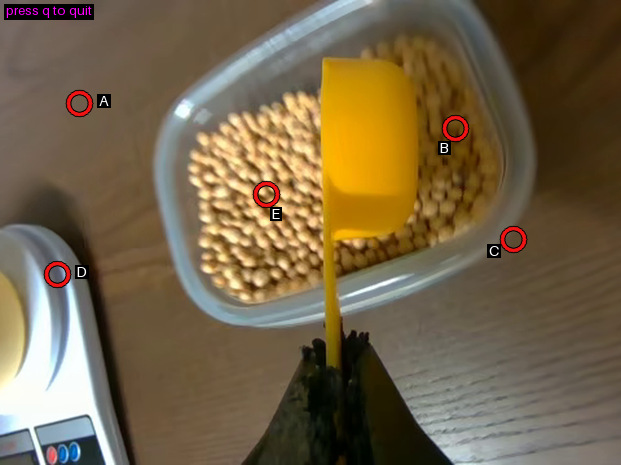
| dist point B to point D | 29.3 cm. |
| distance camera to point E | 20.9 cm. |
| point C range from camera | 20.1 cm. |
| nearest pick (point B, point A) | Point B. |
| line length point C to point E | 12.3 cm. |
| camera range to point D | 31.4 cm. |
